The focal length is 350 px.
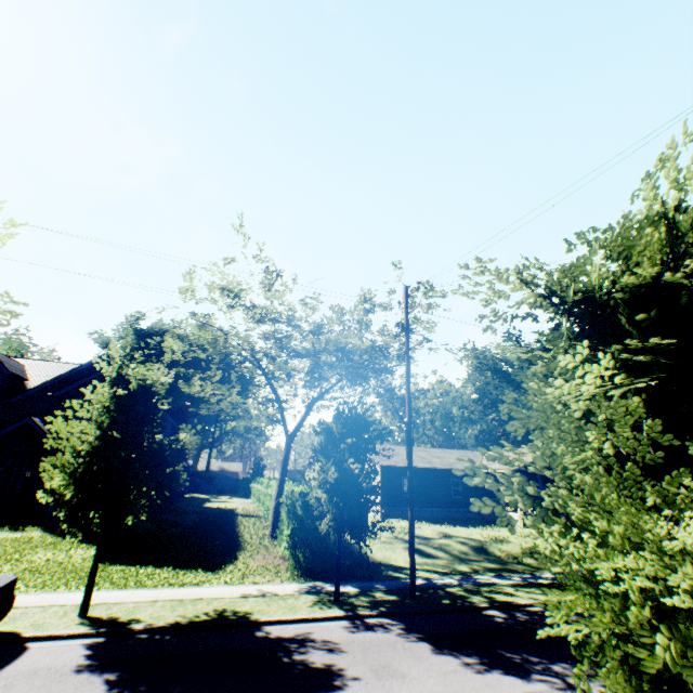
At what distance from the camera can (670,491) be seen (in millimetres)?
1795

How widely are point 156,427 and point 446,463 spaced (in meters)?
28.1

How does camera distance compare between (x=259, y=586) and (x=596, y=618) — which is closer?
(x=596, y=618)

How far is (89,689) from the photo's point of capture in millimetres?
6352

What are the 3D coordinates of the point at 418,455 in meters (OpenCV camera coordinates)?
(7.16, 10.83, 34.47)

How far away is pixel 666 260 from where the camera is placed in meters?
2.62

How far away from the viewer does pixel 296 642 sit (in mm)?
8477

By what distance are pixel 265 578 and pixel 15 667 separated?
792 centimetres

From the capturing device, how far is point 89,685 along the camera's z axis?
6.45m

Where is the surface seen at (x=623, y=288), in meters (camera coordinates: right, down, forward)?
(2.08, -0.44, 2.61)

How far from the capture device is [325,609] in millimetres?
10406

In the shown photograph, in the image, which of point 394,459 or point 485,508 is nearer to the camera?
point 485,508

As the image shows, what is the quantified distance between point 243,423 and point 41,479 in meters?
10.9

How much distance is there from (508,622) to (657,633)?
445 inches

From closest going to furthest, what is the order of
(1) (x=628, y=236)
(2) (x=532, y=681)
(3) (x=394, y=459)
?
(1) (x=628, y=236), (2) (x=532, y=681), (3) (x=394, y=459)

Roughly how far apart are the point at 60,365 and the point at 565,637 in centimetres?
3749

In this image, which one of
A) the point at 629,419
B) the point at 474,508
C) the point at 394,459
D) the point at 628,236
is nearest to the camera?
the point at 629,419

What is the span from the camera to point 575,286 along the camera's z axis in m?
3.59

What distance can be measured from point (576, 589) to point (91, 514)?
1285 centimetres

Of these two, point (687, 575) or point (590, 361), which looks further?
point (590, 361)

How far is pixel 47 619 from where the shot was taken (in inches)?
350

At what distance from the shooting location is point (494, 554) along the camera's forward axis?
18828 millimetres

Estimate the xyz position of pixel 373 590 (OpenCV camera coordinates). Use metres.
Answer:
(0.94, 8.68, 12.32)
